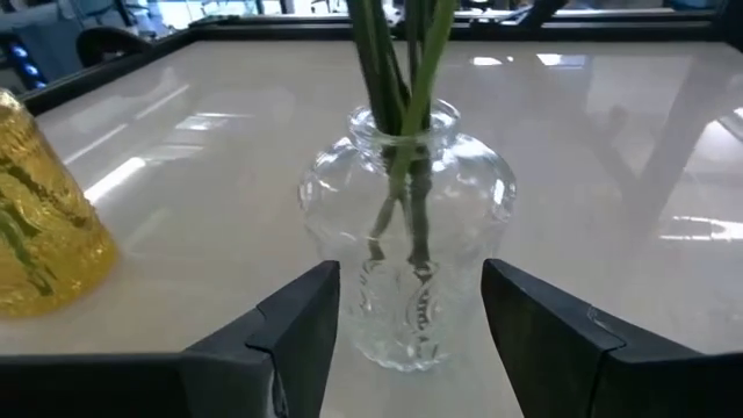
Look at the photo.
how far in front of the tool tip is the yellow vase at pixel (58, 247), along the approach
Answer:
6.7 cm
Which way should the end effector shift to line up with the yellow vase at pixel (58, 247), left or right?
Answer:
left
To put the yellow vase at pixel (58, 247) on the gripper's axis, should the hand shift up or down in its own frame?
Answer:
down
